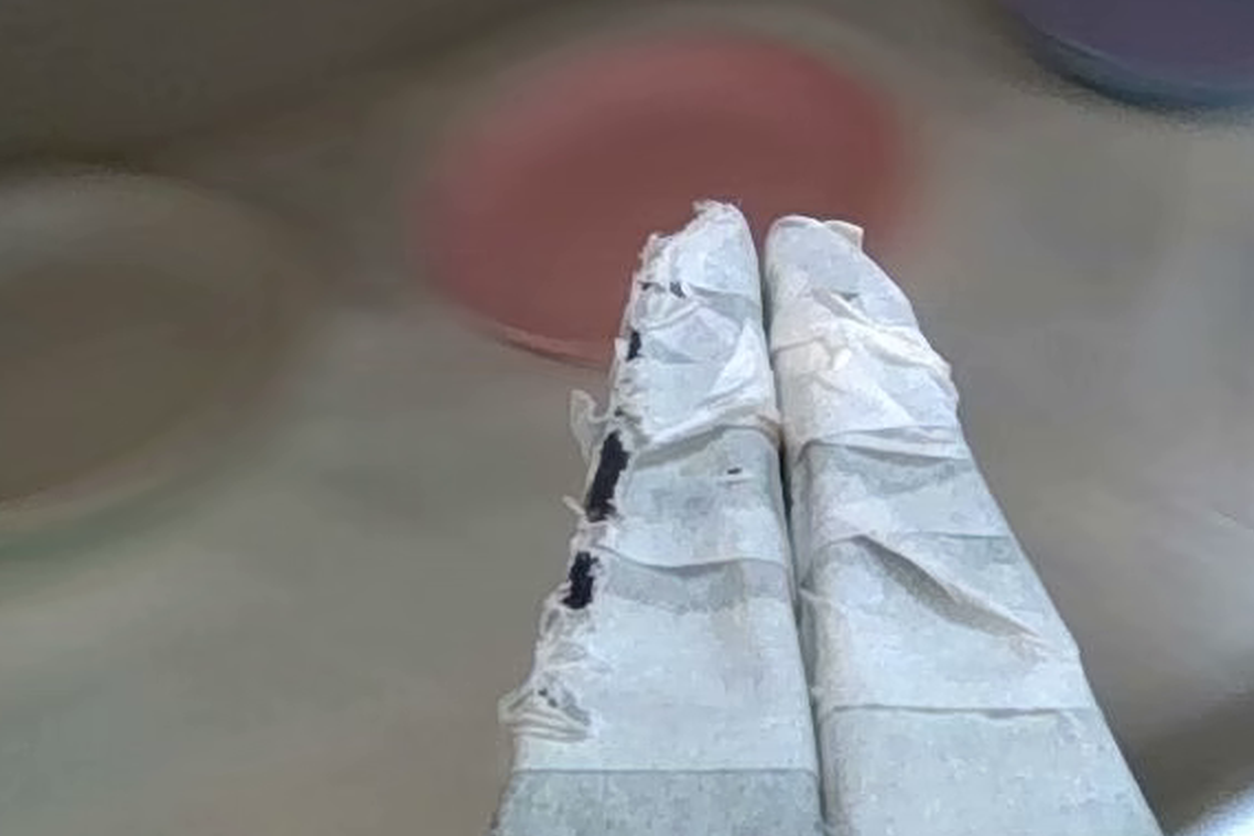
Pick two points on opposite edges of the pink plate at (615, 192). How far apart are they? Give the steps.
True size ≈ 19.7 cm
Opposite edges: (431, 274), (863, 84)
Size in the image = √((863 - 431)² + (274 - 84)²) = 472 px
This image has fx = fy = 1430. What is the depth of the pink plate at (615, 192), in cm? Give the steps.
Depth = focal length · true size / size in the image = 1430 · 19.7 / 472 = 59.7 cm
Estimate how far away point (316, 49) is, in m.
0.704
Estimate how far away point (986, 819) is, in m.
0.079
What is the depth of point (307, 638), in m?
0.476
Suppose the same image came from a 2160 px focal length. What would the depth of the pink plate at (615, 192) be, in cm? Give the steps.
Depth = focal length · true size / size in the image = 2160 · 19.7 / 472 = 90.2 cm
